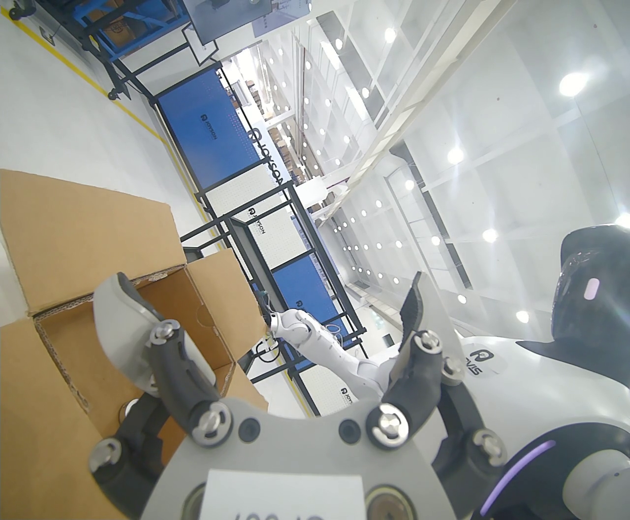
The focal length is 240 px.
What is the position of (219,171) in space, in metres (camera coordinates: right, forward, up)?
(-1.113, 3.164, 1.253)

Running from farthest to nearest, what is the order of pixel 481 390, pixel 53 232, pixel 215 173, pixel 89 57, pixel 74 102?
pixel 215 173, pixel 89 57, pixel 74 102, pixel 481 390, pixel 53 232

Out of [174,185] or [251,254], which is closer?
[251,254]

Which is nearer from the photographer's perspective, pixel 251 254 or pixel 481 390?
pixel 481 390

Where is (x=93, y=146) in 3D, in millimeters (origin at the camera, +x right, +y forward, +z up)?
(-1461, 1560, 831)

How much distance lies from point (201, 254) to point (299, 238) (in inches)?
75.40

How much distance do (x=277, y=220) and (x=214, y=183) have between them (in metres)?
0.979

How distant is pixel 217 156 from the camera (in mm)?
3136

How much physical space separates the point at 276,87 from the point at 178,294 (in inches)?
282.30

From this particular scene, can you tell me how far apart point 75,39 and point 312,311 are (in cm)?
373.7

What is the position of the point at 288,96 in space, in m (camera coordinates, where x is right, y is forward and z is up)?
(-0.341, 6.157, 4.468)

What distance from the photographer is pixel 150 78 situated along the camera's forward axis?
8.879 ft

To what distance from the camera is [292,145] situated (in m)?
6.679

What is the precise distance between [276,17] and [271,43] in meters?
3.347

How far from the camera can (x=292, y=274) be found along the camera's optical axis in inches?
128.64

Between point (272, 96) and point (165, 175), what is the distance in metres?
4.860

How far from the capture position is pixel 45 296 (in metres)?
0.180

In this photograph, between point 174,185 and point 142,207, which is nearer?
point 142,207

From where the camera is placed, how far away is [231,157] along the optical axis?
3148 mm

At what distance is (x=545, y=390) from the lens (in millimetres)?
295

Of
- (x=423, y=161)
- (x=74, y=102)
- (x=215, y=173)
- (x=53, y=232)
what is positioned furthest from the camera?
(x=423, y=161)

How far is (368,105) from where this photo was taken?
5.730 meters

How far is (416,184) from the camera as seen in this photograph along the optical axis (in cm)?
592.7
